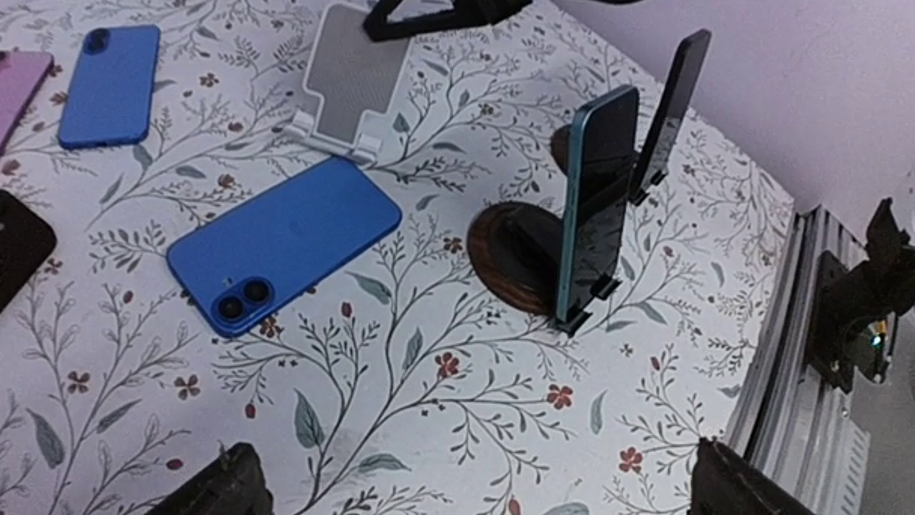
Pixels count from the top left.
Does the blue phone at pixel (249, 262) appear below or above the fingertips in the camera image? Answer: above
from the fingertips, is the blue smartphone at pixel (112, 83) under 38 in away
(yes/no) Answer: yes
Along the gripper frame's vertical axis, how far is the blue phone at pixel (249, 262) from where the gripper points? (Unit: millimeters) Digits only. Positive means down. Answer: 56
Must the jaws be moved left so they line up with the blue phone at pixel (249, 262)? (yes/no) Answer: yes
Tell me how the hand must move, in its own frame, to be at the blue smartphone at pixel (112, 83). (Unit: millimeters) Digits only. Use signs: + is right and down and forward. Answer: -282, -44, 267
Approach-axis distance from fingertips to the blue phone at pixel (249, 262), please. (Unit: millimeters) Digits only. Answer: 177
